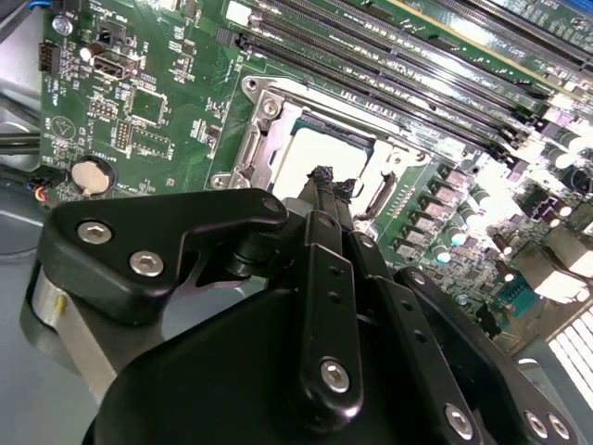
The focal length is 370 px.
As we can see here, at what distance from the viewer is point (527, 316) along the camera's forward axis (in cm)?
23.2

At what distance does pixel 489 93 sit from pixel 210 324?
16.9 centimetres

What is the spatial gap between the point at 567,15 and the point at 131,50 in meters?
0.194

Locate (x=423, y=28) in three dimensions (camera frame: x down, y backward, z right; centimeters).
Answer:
(-7.7, -14.5, 5.1)

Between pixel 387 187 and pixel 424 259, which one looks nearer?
pixel 387 187

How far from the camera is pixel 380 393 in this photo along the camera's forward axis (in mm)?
72

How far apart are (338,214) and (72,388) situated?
135 millimetres

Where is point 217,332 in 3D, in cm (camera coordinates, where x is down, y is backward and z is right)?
(2.1, -6.9, -1.5)

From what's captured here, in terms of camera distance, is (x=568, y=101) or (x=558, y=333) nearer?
(x=568, y=101)

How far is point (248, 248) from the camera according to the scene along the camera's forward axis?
107 millimetres

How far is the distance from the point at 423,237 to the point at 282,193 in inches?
3.42

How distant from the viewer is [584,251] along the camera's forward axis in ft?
0.631

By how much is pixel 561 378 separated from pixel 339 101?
7.58 inches

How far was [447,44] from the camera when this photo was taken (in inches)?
6.15

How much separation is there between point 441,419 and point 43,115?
218 mm

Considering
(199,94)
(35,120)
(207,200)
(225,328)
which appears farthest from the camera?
(35,120)

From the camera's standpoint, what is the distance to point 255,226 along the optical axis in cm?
10.4

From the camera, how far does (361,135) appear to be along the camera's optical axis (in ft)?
0.603

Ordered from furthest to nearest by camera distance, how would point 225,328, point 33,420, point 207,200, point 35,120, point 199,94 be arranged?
point 35,120 → point 199,94 → point 33,420 → point 207,200 → point 225,328

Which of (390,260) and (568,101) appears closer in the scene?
(568,101)

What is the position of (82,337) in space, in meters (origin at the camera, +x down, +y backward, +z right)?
(0.022, -0.067, -0.039)

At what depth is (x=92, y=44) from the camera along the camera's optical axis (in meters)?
0.164

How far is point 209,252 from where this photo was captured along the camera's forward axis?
0.322 ft
